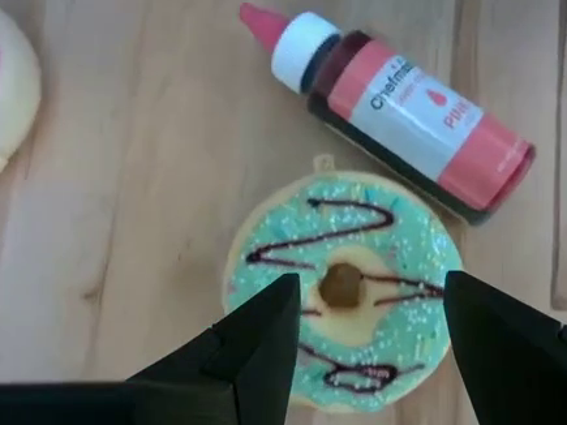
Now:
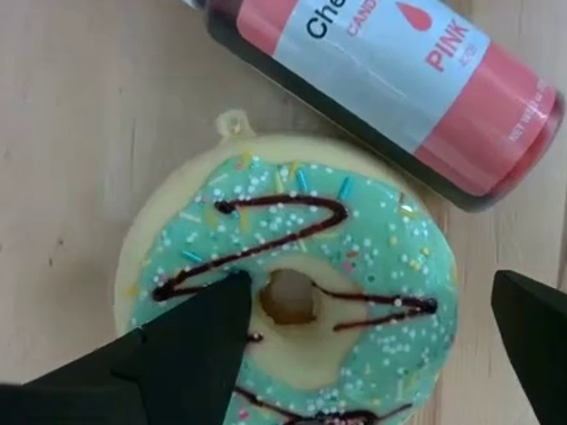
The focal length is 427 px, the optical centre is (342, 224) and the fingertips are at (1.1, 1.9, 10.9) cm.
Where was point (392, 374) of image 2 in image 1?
[413, 339]
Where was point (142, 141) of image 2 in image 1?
[254, 176]
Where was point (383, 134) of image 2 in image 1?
[418, 170]
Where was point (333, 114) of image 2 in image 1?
[386, 158]
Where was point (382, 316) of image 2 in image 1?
[409, 294]
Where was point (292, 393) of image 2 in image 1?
[340, 348]
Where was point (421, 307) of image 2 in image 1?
[436, 291]
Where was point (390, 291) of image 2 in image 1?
[416, 277]
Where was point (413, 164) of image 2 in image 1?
[438, 190]
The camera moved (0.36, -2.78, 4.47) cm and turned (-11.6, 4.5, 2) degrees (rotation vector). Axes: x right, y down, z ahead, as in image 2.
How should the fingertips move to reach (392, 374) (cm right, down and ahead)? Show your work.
In image 1: (413, 339)
Lens distortion: small
With the camera's turn undone = (413, 339) rotated by (11.6, -4.5, -2) degrees = (379, 247)
Disparity in y = 247 − 374 = -127 px
Pixels from centre = 247 − 224 = 23 px
Depth = (focal length × move down − pixels from centre × move ahead) ÷ disparity = (427 × (-2.78) − 23 × 4.47) ÷ (-127) = (-1187.06 − 102.81) ÷ (-127) = -1289.87 ÷ (-127) = 10.2 cm
Right of the camera = (x − centre x) × depth ÷ focal length = (392 − 342) × 10.2 ÷ 427 = 1.2 cm
Down from the camera = (y − centre y) × depth ÷ focal length = (374 − 224) × 10.2 ÷ 427 = 3.6 cm
From the fingertips = (right, down, depth) − fingertips = (1.2, 3.6, 10.2) − (1.1, 1.9, 10.9) = (0.1, 1.7, -0.7) cm
Between the fingers? maybe
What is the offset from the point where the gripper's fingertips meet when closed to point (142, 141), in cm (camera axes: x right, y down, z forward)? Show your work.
In image 1: (254, 176)
Lens distortion: small
With the camera's turn undone = (254, 176) rotated by (11.6, -4.5, -2) degrees = (210, 87)
Disparity in x = 210 − 142 = 68 px
Pixels from centre = 210 − 342 = -132 px
Depth = (focal length × move right − pixels from centre × move ahead) ÷ disparity = (427 × 0.36 − (-132) × 4.47) ÷ 68 = (153.72 − (-590.04)) ÷ 68 = 743.76 ÷ 68 = 10.9 cm
Right of the camera = (x − centre x) × depth ÷ focal length = (142 − 342) × 10.9 ÷ 427 = -5.1 cm
Down from the camera = (y − centre y) × depth ÷ focal length = (141 − 224) × 10.9 ÷ 427 = -2.1 cm
From the fingertips = (right, down, depth) − fingertips = (-5.1, -2.1, 10.9) − (1.1, 1.9, 10.9) = (-6.2, -4.0, 0.0) cm
Between the fingers? no
